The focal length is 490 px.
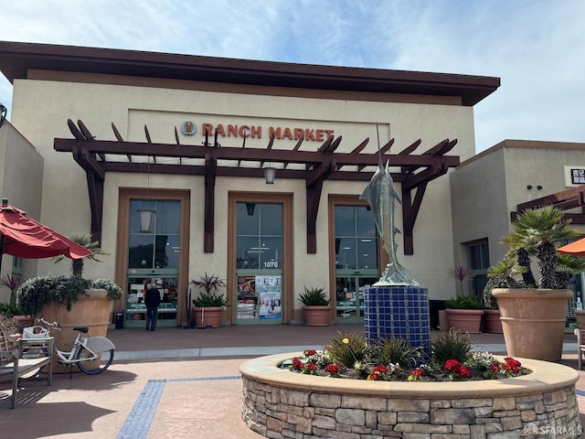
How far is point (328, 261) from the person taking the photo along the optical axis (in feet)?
62.0

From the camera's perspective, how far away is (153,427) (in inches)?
208

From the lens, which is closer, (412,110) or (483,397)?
(483,397)

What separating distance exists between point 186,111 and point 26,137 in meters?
5.70

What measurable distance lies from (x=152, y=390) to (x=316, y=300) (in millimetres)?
11038

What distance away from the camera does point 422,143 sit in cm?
2006

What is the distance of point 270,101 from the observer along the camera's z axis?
19.4 meters

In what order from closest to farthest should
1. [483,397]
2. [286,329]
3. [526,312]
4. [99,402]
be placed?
[483,397] → [99,402] → [526,312] → [286,329]

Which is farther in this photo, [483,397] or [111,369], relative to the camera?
[111,369]

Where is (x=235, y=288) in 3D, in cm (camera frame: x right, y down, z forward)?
(-215, 260, 1855)

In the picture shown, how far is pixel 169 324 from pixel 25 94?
978cm

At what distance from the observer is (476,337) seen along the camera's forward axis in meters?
13.6

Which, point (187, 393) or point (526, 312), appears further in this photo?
point (526, 312)

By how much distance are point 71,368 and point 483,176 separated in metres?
14.7

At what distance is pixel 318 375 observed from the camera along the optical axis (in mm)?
5664

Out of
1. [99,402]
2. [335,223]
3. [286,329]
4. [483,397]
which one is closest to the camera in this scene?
[483,397]

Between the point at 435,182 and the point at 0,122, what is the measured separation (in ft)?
53.6

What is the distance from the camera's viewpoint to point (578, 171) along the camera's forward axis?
16.6 metres

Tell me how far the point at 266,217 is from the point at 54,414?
541 inches

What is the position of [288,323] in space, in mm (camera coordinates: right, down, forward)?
(-156, 3946, 18719)

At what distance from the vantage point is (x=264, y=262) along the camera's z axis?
19.0 metres

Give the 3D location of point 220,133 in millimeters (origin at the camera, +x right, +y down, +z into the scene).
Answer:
(-2729, -3286, 18719)

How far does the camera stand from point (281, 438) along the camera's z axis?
4945 millimetres
